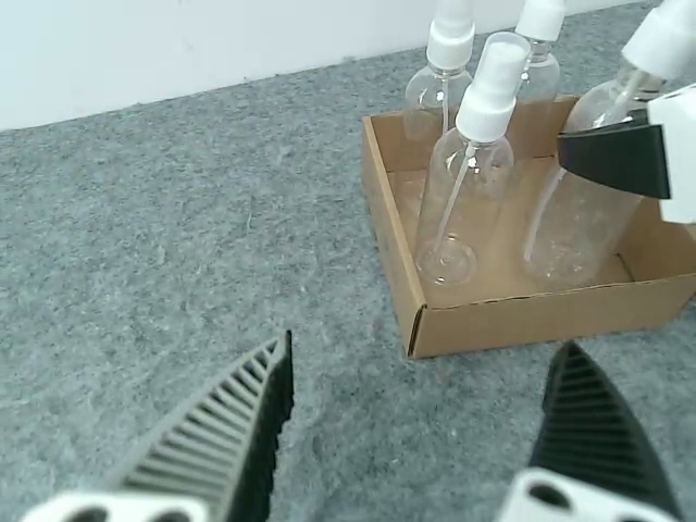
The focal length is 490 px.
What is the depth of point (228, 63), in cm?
49.9
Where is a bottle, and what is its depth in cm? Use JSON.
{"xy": [472, 160], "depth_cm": 25.2}
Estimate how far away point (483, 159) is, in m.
0.25
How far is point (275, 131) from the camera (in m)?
0.45
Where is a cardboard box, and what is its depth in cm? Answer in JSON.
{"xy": [644, 285], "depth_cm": 26.5}
